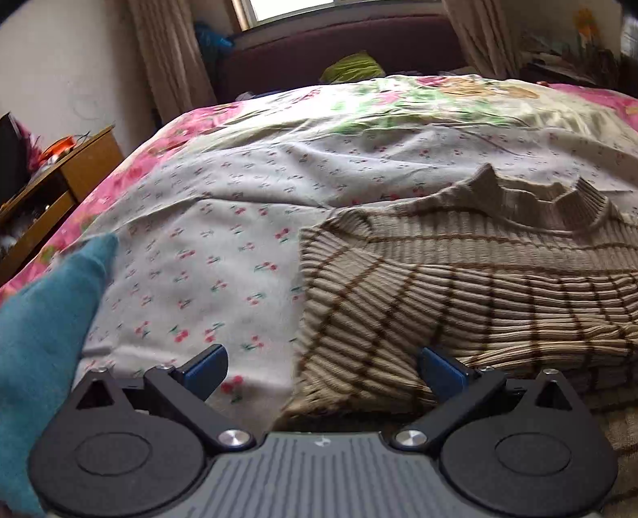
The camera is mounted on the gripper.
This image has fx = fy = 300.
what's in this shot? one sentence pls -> A black gripper is in front of a bed with patterned covers, with a tan ribbed sweater laid out on the right and a teal cushion on the left.
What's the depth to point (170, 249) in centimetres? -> 26.1
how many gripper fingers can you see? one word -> Two
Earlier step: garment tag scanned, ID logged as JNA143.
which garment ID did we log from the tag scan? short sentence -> The logged garment ID was JNA143.
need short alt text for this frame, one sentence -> Robot gripper facing a knitted sweater spread on a flowery bed.
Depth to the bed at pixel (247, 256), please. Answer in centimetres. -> 25.1
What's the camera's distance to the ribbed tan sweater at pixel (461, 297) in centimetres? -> 14.7
